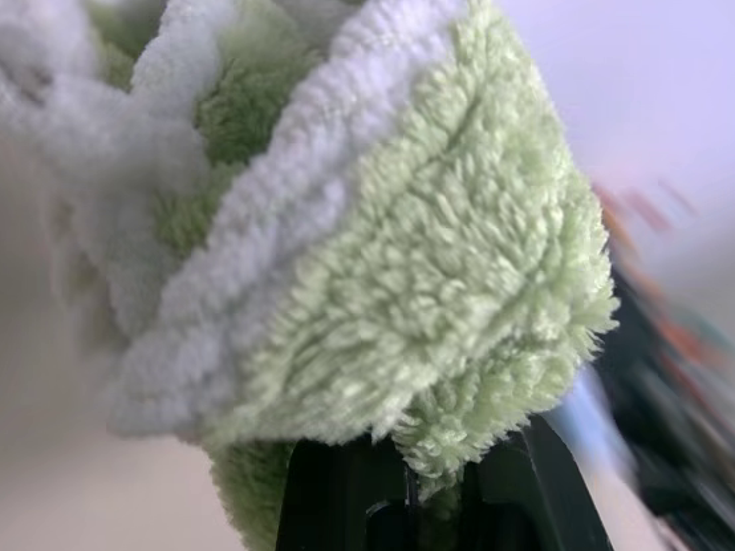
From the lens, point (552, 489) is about 5.9 cm away.
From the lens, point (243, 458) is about 6.8 cm away.
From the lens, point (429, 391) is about 6.0 cm away.
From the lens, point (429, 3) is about 6.2 cm away.
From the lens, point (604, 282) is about 6.6 cm away.
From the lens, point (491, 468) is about 6.0 cm away.
